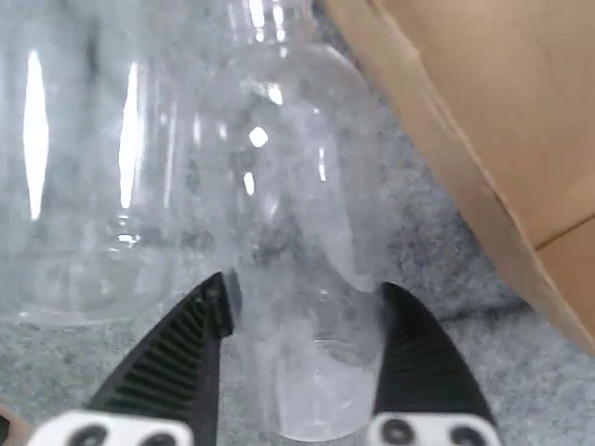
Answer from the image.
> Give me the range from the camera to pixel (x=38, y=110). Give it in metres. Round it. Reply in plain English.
The depth is 0.11m.
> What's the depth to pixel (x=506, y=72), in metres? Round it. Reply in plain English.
It's about 0.12m away.
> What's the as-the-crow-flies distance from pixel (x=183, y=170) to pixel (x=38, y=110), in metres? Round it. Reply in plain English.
My estimate is 0.04m.
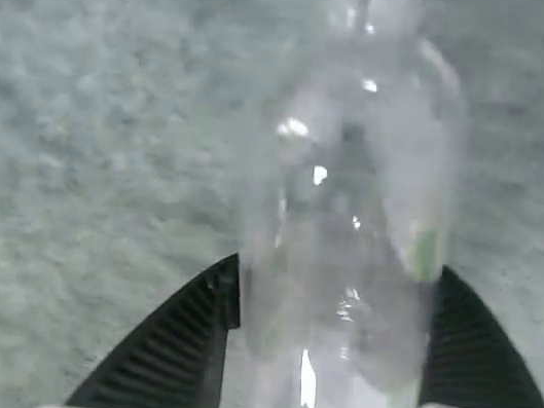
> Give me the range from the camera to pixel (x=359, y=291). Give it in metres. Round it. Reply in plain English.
The depth is 0.12m.
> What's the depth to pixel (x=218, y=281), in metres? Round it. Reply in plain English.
It's about 0.12m away.
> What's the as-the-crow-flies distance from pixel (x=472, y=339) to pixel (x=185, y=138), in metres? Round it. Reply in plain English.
My estimate is 0.08m.
